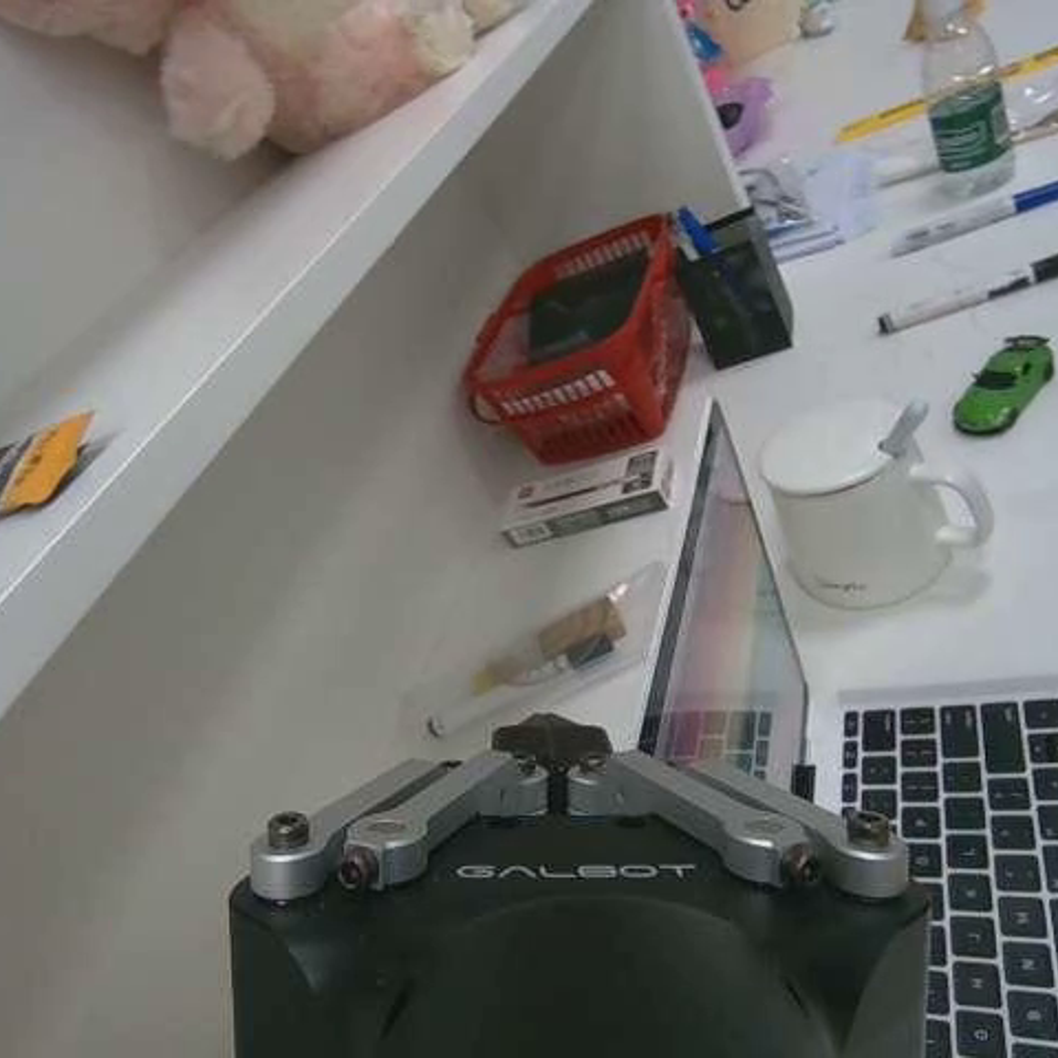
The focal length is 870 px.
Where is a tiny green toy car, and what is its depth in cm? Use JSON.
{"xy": [1017, 373], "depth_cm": 56.7}
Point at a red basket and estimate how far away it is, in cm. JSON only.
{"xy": [596, 402], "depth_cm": 73.6}
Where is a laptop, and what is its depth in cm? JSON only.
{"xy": [968, 765], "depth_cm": 40.6}
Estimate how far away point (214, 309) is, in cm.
32.9
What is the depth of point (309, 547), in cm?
61.0
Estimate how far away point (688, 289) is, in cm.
75.6
